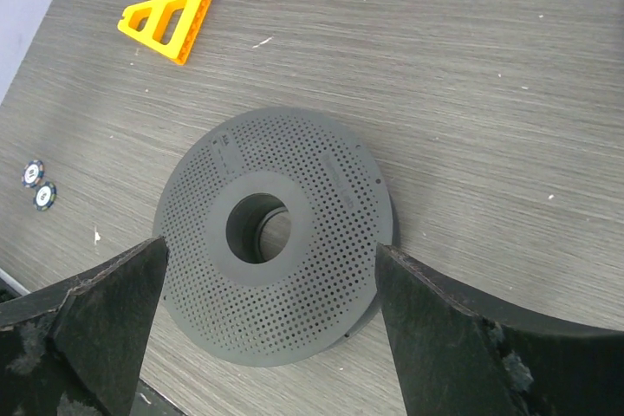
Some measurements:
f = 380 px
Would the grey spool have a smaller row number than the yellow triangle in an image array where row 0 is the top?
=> no
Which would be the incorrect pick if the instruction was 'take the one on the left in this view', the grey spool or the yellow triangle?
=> the grey spool
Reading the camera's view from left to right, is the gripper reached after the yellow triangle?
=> yes
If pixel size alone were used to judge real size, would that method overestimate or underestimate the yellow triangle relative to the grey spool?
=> underestimate
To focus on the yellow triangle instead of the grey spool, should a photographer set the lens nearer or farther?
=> farther
